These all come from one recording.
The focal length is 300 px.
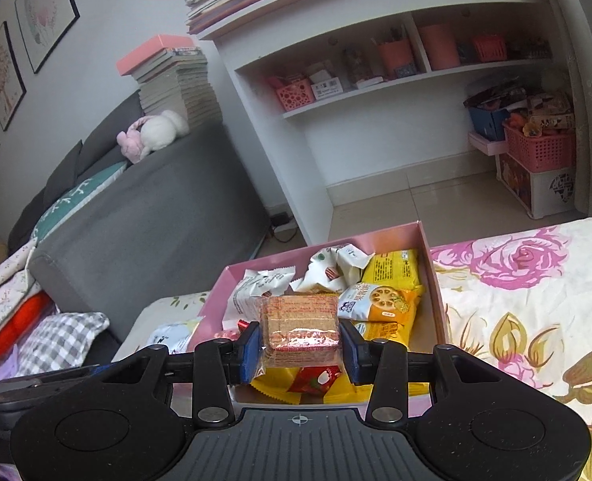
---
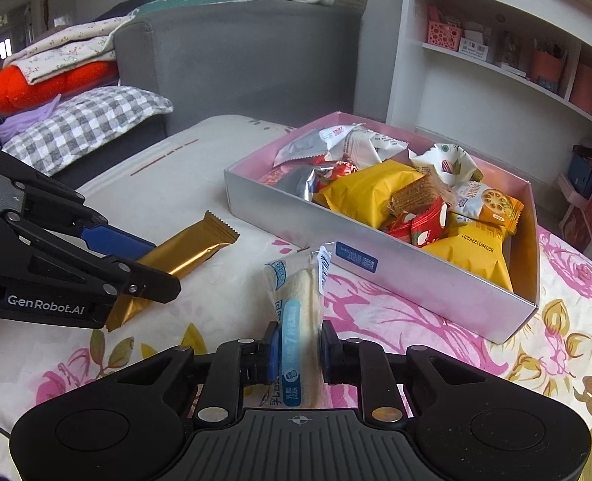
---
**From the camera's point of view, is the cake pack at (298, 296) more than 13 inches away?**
No.

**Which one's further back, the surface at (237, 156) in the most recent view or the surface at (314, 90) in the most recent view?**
surface at (314, 90) in the most recent view

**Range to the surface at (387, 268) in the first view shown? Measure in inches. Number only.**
10.7

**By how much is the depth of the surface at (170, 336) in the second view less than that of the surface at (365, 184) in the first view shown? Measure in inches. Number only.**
38.4

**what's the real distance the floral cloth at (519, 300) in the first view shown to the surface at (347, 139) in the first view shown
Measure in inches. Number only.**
37.7

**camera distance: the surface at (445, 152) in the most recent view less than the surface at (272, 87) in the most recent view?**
Yes.

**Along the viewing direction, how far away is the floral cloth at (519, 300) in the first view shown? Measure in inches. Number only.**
8.2

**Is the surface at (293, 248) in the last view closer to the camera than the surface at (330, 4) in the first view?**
Yes.

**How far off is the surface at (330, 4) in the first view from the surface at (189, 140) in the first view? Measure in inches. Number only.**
21.7

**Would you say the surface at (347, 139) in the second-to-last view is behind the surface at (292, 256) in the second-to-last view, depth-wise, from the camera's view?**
Yes.

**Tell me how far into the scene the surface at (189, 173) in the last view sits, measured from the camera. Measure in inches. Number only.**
12.5

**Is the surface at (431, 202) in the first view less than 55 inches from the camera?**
Yes.

